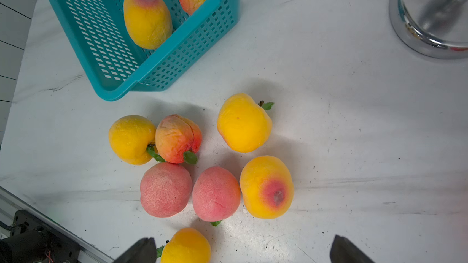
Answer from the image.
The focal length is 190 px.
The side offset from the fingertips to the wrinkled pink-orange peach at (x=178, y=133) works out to 3.8 in left.
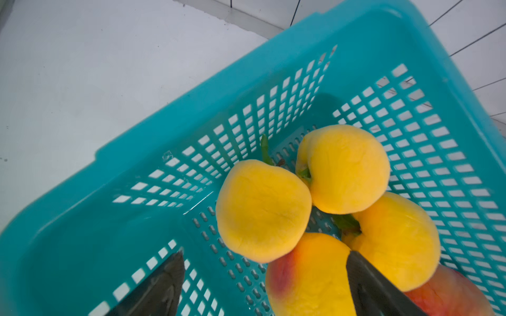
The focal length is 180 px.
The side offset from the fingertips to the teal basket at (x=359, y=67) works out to 3.1 in right.
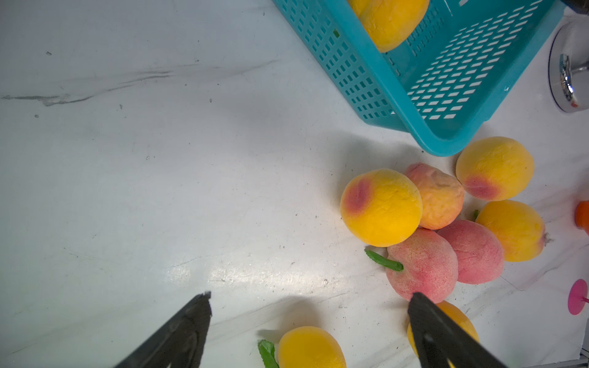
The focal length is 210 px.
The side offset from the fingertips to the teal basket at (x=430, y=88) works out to 5.5 in right.
